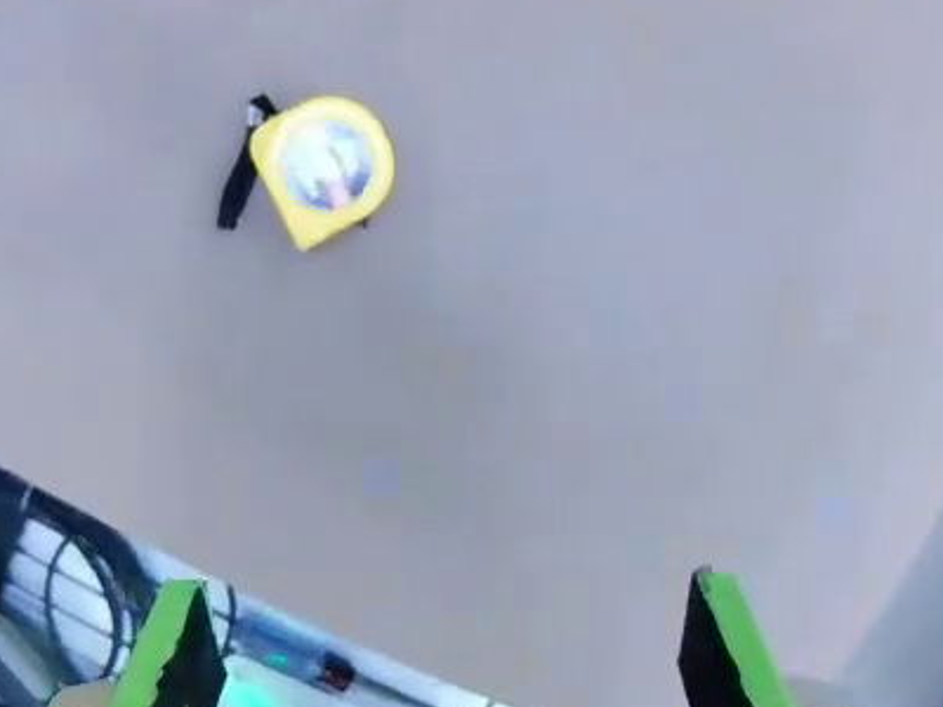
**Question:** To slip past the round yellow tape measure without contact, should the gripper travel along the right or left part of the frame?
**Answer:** right

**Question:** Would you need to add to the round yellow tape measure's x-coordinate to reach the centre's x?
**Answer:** yes

